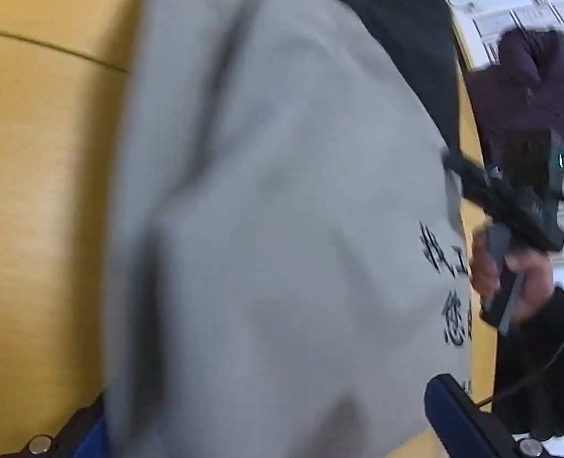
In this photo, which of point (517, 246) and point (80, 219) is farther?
point (517, 246)

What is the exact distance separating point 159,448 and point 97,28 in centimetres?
15.7

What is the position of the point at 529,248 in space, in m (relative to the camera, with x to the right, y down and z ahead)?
(0.226, 0.010, 0.248)

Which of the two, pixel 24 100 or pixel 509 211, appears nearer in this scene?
pixel 24 100

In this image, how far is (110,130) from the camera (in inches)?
4.44

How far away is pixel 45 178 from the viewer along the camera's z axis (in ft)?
0.310

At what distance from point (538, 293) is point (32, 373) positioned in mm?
392

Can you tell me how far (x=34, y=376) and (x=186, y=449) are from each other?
56 millimetres

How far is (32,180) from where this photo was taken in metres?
0.091

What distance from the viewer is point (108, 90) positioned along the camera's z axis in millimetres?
112

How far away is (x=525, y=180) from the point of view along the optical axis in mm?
250

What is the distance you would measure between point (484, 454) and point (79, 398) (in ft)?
0.410

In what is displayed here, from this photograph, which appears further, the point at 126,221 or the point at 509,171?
the point at 509,171

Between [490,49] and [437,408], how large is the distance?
239.1 cm

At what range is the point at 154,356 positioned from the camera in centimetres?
8.8

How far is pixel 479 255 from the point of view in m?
0.263

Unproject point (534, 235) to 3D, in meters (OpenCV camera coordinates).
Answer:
(0.217, -0.002, 0.232)

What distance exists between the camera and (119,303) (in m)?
0.085

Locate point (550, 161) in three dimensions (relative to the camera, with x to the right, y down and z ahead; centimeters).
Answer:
(22.6, -6.8, 21.7)

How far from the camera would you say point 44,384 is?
3.18 inches
